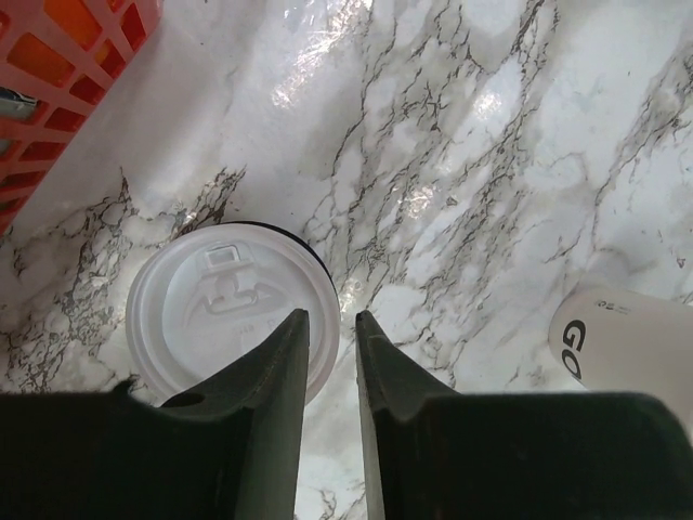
Would cropping away the right half of the photo leave the part of the red basket at <66, 49> in it?
Yes
Relative to the red basket at <66, 49>, is steering to the right a move away from or toward it?
Away from
